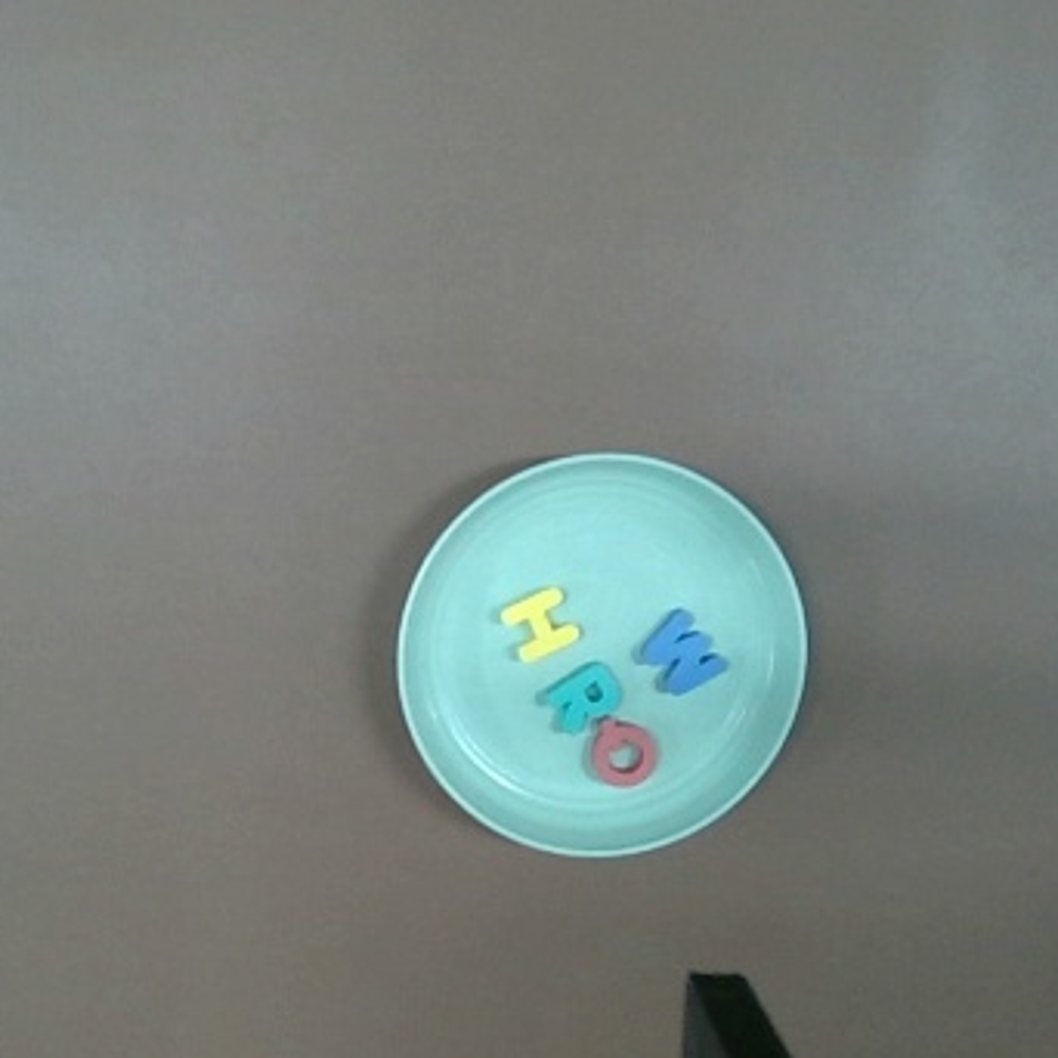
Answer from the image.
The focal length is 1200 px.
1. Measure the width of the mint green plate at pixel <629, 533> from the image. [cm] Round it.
approximately 20 cm
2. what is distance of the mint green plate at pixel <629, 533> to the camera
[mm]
approximately 596 mm
